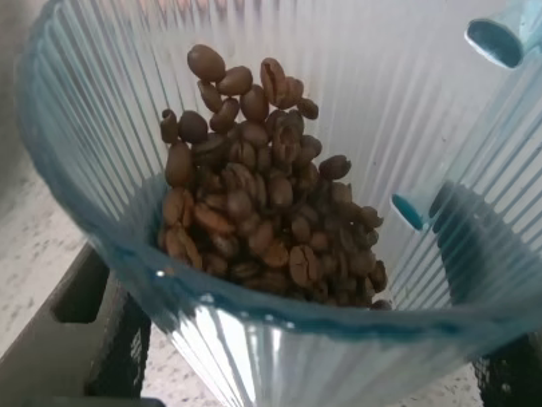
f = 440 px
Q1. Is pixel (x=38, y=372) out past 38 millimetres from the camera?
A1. yes

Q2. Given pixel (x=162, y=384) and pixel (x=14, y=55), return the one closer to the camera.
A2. pixel (x=162, y=384)

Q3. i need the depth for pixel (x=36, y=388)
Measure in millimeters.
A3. 66 millimetres

